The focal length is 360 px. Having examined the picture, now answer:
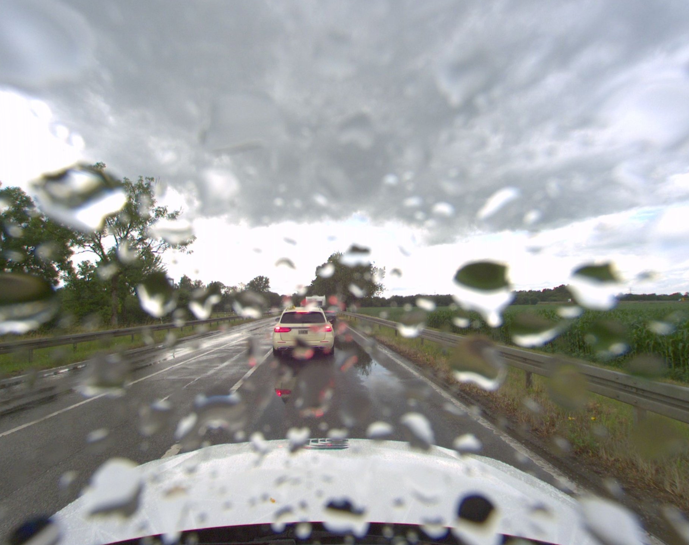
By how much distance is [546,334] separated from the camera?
1798 cm

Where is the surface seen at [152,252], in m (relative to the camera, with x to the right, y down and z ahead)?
(-13.99, -1.43, 25.33)

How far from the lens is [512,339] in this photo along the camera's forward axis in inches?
830

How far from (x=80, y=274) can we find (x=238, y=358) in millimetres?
47307

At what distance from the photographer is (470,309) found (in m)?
30.5

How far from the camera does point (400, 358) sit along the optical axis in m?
10.00

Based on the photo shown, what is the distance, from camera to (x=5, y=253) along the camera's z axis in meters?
27.5

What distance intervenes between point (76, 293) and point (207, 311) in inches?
829

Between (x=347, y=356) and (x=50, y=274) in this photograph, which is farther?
(x=50, y=274)

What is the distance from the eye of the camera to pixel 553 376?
5.14m

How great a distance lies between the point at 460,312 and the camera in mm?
30937

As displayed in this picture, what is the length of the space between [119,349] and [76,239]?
38.1 ft

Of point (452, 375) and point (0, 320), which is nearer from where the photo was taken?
point (452, 375)

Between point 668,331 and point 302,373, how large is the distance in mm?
11387

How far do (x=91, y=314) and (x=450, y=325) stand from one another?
42.3 meters

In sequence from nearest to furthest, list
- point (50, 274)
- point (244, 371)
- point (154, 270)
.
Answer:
point (244, 371)
point (50, 274)
point (154, 270)

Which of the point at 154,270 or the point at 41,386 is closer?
the point at 41,386

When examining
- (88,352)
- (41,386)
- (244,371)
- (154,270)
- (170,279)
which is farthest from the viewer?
(154,270)

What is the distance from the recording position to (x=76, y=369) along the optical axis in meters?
11.6

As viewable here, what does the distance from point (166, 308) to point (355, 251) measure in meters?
32.5

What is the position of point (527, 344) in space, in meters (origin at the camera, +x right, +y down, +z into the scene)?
(8.77, 3.52, 18.15)

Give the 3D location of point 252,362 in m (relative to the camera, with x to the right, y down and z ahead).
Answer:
(-2.52, 2.41, 9.45)

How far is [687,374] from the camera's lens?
10.6m
